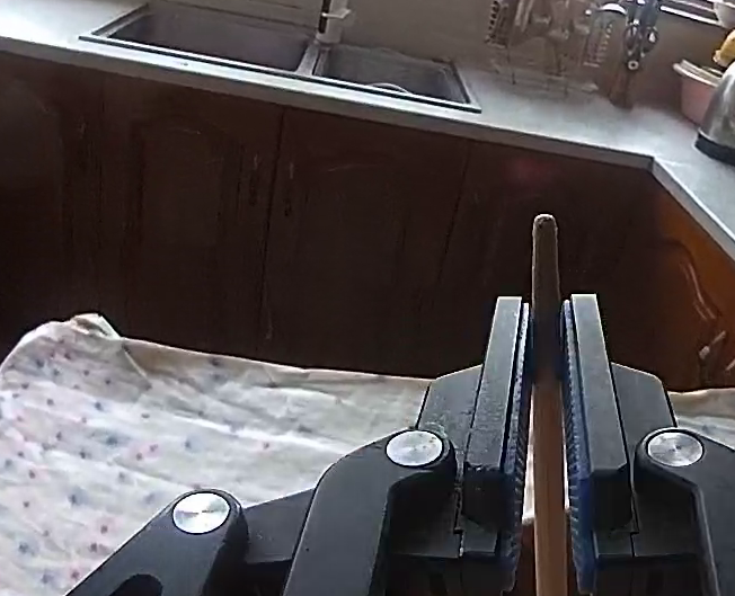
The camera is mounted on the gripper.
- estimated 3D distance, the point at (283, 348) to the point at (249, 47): 0.65 m
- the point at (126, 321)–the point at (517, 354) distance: 1.47 m
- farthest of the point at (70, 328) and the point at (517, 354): the point at (70, 328)
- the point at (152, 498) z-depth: 0.48 m
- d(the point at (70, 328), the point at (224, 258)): 0.80 m
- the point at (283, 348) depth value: 1.50 m
